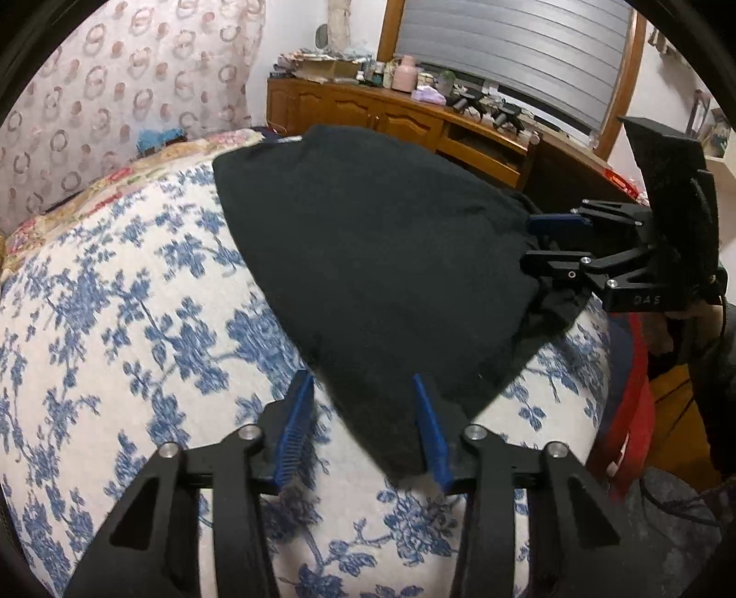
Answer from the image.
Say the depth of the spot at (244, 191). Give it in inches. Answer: ~9.2 in
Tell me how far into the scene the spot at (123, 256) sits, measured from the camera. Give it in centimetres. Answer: ~17.1 cm
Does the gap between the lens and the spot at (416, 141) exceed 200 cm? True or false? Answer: False
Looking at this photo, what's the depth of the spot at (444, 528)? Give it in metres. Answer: ~0.098 m
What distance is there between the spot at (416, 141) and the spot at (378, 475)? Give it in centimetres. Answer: ~135.1 cm
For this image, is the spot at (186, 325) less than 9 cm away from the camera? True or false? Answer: False
